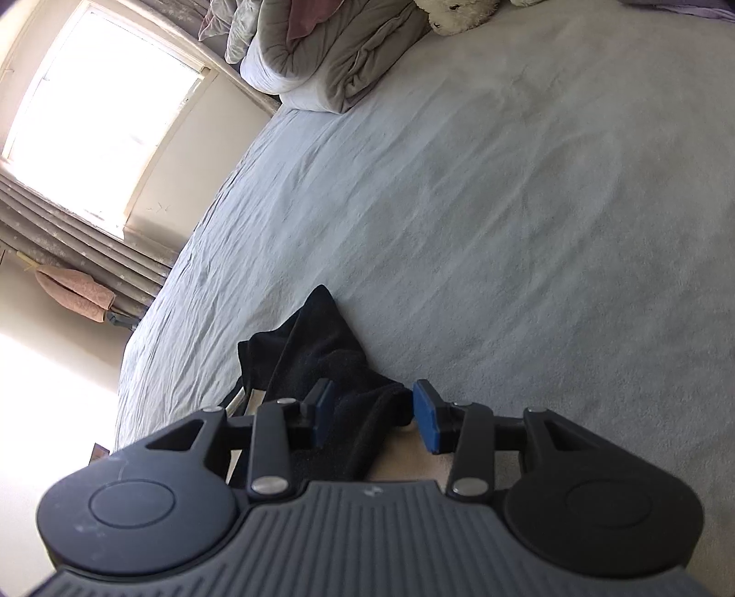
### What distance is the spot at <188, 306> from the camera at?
28.7 in

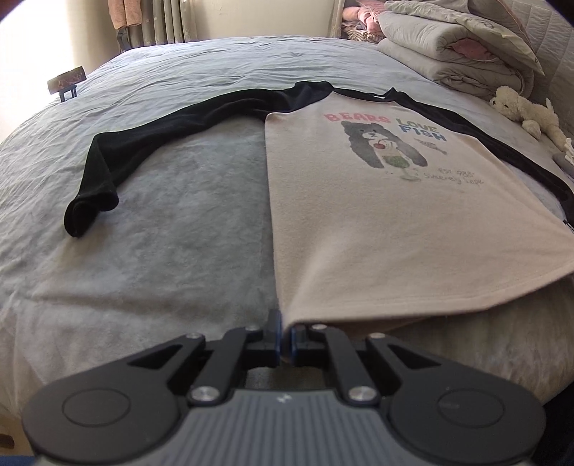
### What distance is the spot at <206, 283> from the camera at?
7.1 in

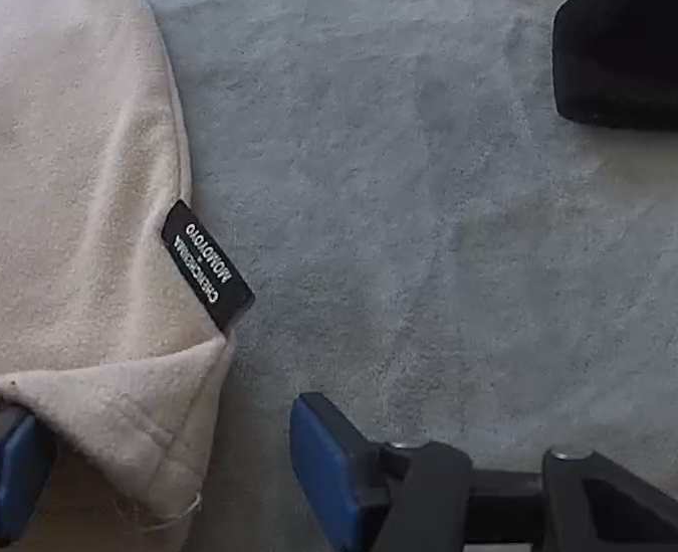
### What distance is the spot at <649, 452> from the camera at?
6.1 in

